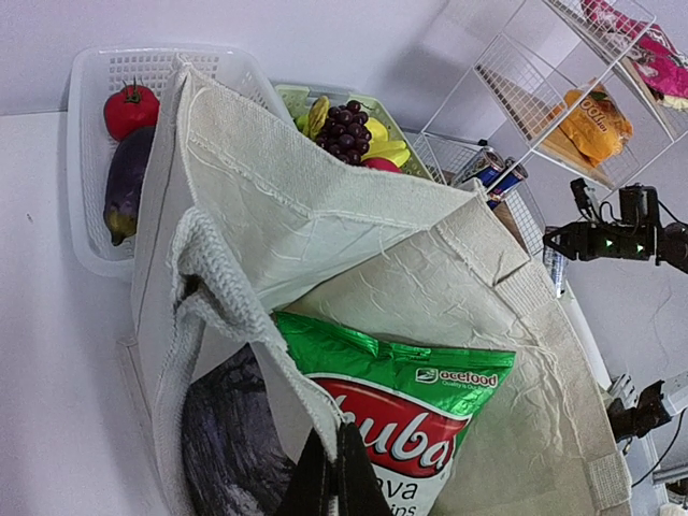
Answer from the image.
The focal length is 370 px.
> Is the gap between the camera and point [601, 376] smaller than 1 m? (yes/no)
yes
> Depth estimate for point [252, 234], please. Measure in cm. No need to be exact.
about 17 cm
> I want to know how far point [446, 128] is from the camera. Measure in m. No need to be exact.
about 0.86 m
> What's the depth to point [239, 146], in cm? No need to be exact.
about 14 cm
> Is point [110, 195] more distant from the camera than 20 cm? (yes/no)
yes
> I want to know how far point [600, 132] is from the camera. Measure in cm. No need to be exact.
about 50 cm
